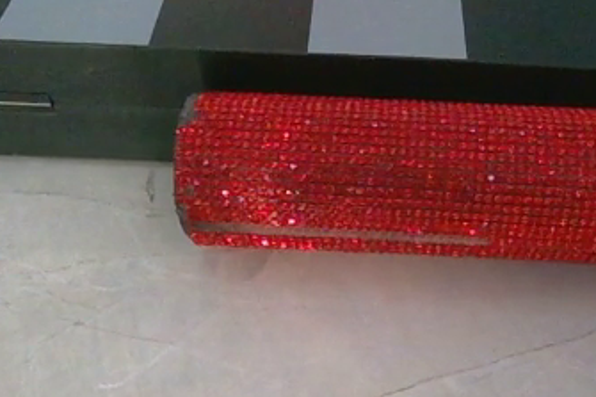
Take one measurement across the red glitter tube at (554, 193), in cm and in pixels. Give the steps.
Physical size: about 3.6 cm
Edges: (551, 260), (558, 107)
Size in the image = sqrt((558 - 551)^2 + (260 - 107)^2) = 153 px
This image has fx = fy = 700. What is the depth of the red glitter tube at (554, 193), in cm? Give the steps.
Depth = focal length * physical size / size in the image = 700 * 3.6 / 153 = 16.5 cm
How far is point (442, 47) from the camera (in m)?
0.175
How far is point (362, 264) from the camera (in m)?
0.186
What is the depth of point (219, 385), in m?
0.163
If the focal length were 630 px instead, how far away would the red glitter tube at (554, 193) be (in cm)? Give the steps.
Depth = focal length * physical size / size in the image = 630 * 3.6 / 153 = 14.8 cm
